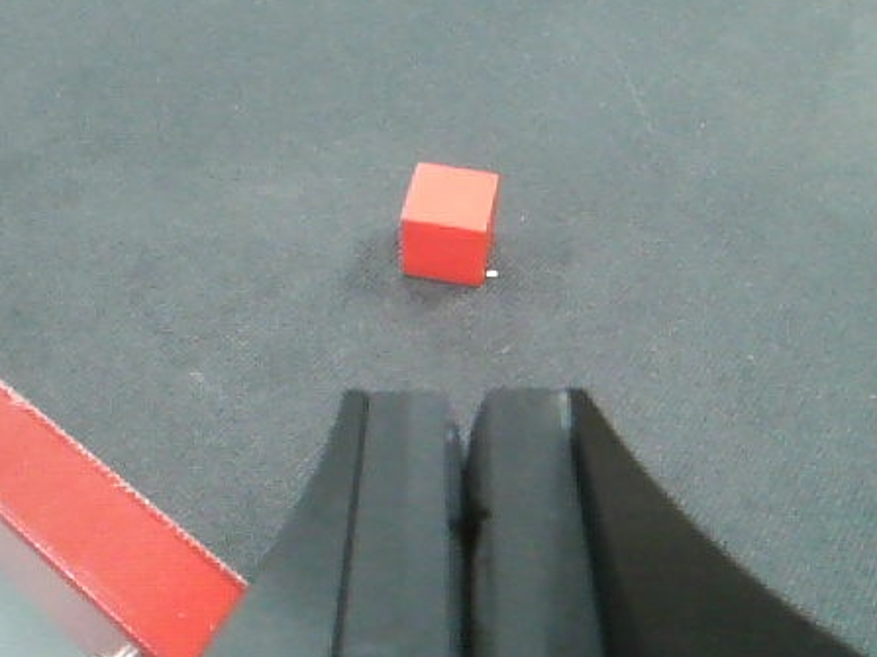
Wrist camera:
To slide the magnetic block at (452, 201) horizontally in the image until it touches the red edge strip, which way does the magnetic block at (452, 201) move, left or right? left
If a bug swapped left and right in a detector, which object would it wrongly call the right one, the red edge strip or the magnetic block at (452, 201)? the red edge strip
Sorting the red edge strip and the magnetic block at (452, 201) by pixel row counted from the top, largest first, which ends up first in the list: the red edge strip or the magnetic block at (452, 201)? the red edge strip
